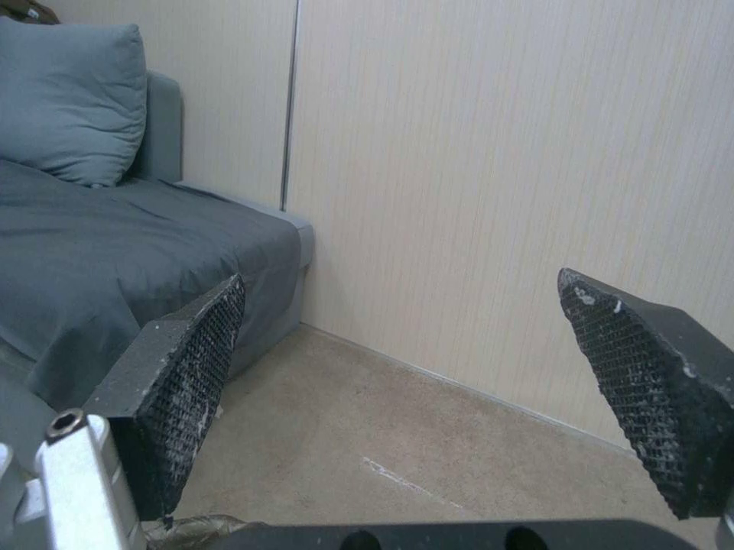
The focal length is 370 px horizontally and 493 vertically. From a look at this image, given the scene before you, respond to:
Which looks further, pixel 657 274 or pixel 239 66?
pixel 239 66

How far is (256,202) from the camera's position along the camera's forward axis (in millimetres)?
1279

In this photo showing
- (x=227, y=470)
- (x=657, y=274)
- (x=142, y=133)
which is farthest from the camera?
(x=142, y=133)

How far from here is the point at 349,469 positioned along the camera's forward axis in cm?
79.2

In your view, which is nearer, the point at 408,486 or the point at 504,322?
the point at 408,486

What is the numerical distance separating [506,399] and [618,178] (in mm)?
539

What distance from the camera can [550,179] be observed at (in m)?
0.962

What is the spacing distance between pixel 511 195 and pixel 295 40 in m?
0.723

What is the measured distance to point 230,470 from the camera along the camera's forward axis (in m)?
0.739

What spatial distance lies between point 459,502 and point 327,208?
2.420 ft

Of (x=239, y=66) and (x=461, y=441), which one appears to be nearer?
(x=461, y=441)

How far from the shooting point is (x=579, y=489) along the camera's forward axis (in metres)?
0.868

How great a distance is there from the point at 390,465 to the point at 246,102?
960mm

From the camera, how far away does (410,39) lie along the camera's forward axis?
1.016 m

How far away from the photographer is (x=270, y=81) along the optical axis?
1185 millimetres

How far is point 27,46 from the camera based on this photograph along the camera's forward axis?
1164mm

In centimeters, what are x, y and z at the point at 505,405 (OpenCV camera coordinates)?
(40.9, 28.5, 110.7)

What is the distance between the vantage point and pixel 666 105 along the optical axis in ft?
2.794

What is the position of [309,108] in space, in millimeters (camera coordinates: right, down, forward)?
(-182, -394, 1154)

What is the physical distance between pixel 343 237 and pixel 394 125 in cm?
30.3

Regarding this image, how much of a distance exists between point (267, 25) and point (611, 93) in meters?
0.966

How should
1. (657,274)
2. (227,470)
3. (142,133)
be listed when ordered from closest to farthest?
1. (227,470)
2. (657,274)
3. (142,133)

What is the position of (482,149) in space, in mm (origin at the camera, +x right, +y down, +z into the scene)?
(309, -259, 1005)
